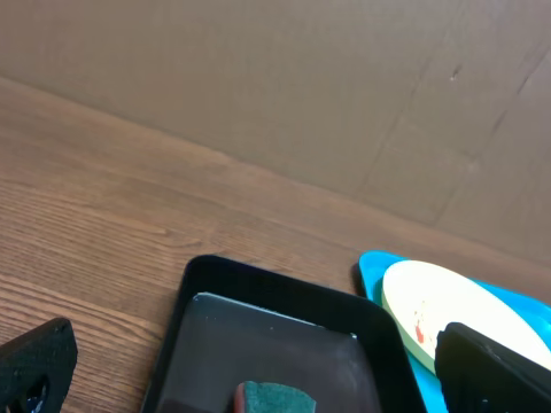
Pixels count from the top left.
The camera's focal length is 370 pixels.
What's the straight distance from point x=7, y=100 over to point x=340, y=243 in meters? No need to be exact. 0.52
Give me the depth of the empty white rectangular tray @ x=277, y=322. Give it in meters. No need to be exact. not found
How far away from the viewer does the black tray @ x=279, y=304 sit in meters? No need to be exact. 0.34
